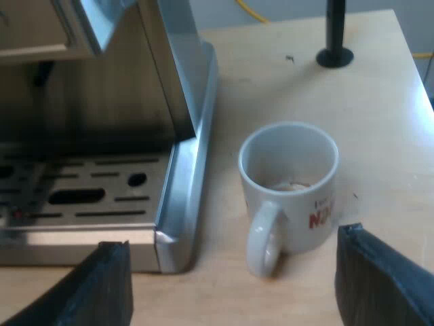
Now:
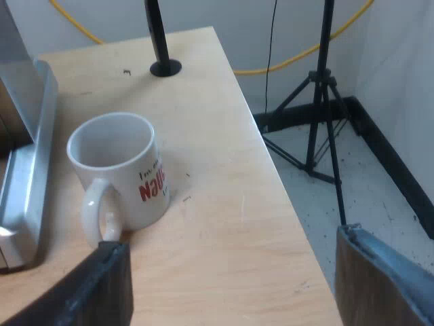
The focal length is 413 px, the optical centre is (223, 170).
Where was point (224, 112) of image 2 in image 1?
[404, 121]
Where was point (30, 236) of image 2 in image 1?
[185, 242]
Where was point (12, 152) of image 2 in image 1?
[175, 146]
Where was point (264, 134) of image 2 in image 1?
hidden
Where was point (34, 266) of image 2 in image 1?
[184, 272]
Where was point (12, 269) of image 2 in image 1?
[164, 273]
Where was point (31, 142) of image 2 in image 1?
[194, 137]
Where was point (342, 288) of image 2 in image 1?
on the gripper
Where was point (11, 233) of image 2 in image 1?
[170, 240]
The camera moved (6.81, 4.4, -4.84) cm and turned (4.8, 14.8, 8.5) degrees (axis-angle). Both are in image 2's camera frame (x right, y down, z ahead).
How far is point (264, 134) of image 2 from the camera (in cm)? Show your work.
In image 1: hidden, so can't triangulate
Depth ≈ 160.3 cm
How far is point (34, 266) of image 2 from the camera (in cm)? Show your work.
In image 1: (184, 272)
Lens distortion: small
Corrected for the turn = (184, 272) rotated by (-4.8, -14.8, -8.5) degrees = (89, 330)
Disparity in y = 330 − 266 = 64 px
Pixels from centre = 330 − 170 = 160 px
Depth = (focal length × move down − pixels from centre × move ahead) / disparity = (413 × 4.4 − 160 × (-4.84)) / 64 = (1817.2 − (-774.4)) / 64 = 2591.6 / 64 = 40.5 cm
